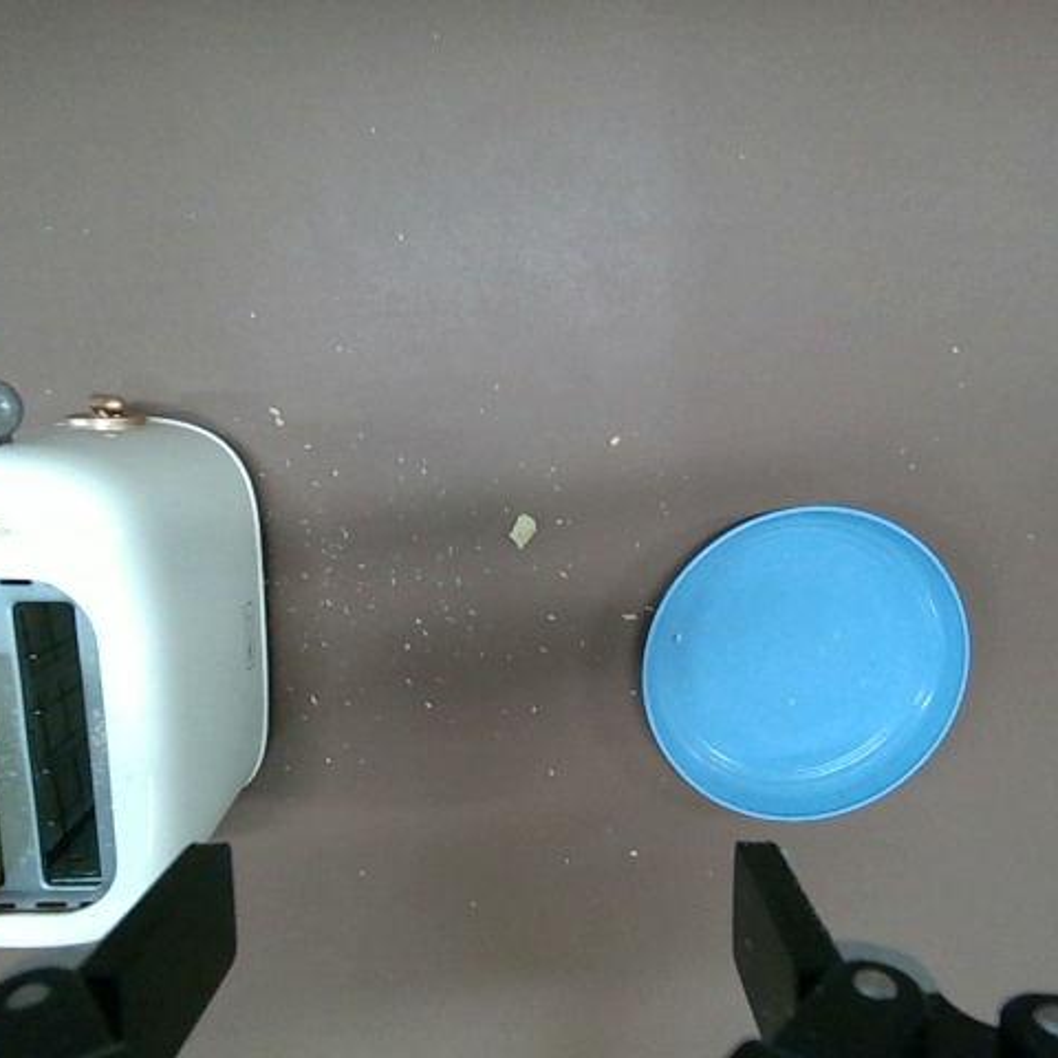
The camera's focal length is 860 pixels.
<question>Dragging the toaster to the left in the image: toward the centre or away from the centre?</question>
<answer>Away from the centre.</answer>
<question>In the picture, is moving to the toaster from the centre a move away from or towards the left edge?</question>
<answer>Towards.</answer>
